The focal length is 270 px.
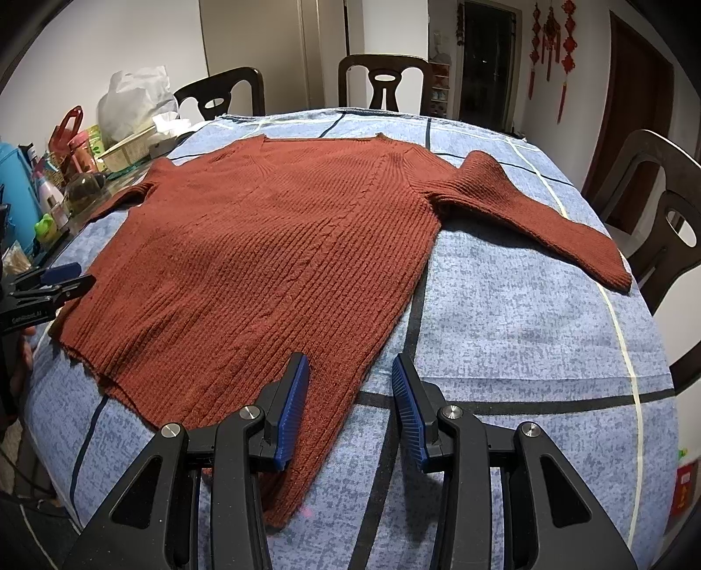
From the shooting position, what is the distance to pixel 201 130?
476 mm

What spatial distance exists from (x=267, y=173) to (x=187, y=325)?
0.694 feet

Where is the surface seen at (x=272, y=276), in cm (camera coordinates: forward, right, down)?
(16.4, -4.8, -1.2)

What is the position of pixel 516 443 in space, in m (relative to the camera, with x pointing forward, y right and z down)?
(0.062, 0.051, 0.045)

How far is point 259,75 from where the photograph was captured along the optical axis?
71.4 centimetres

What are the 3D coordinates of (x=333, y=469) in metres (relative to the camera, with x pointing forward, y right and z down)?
(0.101, -0.007, 0.076)

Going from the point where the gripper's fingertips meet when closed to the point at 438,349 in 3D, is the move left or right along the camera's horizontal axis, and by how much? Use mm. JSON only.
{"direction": "right", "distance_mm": 47}

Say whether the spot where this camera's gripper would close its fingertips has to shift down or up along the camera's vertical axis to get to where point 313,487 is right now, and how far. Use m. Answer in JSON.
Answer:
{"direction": "down", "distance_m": 0.047}

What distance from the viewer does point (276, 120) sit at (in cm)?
48.7

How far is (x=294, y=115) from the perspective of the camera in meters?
0.485

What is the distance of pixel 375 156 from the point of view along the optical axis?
297 millimetres

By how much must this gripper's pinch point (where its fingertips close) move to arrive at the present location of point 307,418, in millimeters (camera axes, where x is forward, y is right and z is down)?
(-18, -19, 18)

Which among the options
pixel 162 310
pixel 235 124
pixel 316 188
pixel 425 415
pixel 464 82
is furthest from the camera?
pixel 464 82

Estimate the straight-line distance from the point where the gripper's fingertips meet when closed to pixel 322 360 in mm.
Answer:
15

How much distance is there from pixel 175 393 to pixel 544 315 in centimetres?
22.6

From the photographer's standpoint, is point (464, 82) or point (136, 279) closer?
point (136, 279)

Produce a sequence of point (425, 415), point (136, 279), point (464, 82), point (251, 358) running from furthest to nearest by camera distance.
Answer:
point (464, 82) → point (136, 279) → point (251, 358) → point (425, 415)

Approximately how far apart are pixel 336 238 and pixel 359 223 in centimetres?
2.5

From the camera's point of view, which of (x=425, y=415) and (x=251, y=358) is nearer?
(x=425, y=415)

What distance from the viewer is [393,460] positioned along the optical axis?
102 millimetres

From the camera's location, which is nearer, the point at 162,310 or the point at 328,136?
the point at 162,310

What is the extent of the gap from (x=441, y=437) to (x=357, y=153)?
0.324 metres

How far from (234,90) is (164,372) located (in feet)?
3.760

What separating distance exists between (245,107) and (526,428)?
3.991 ft

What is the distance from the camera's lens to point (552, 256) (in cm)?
17.9

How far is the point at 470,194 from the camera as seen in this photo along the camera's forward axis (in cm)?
20.8

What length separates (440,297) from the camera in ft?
0.525
